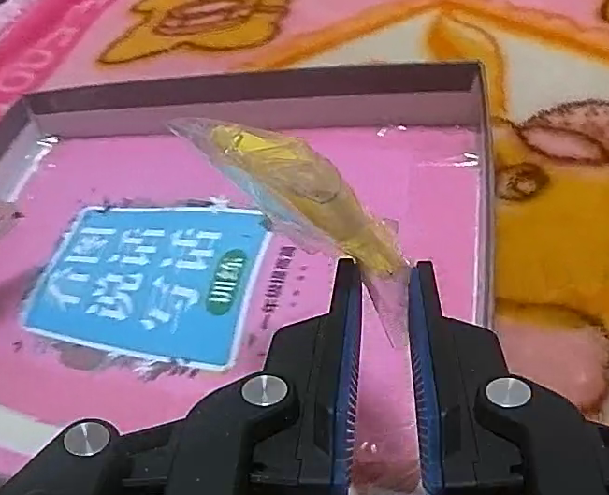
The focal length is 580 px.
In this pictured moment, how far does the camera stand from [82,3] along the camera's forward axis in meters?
0.518

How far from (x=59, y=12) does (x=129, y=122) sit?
0.270 m

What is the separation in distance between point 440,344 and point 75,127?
33.5 cm

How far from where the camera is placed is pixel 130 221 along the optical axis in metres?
0.298

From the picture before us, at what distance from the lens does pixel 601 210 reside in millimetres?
232

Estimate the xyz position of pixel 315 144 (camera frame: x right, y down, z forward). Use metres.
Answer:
(0.006, -0.055, 0.302)

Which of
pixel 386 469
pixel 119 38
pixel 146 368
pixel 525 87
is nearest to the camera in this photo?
pixel 386 469

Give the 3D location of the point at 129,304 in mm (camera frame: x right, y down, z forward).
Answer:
(-82, 29, 262)

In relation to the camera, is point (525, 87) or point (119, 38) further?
point (119, 38)

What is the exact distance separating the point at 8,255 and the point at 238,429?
0.287 m

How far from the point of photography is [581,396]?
18.8 cm

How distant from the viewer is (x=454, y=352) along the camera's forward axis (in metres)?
0.089

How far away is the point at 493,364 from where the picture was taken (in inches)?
3.40

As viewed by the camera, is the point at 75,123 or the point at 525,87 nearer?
the point at 525,87

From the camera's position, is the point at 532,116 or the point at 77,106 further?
the point at 77,106

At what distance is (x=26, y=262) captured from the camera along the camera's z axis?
300 mm

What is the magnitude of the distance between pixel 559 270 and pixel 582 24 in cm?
19.0

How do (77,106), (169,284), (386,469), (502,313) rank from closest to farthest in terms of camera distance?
(386,469) → (502,313) → (169,284) → (77,106)

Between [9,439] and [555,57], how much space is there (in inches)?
13.96

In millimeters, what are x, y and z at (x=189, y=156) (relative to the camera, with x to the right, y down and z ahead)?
(-66, -50, 322)

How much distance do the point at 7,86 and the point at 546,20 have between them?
0.440 m

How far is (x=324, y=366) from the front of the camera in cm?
8.8

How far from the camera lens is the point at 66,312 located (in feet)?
0.879
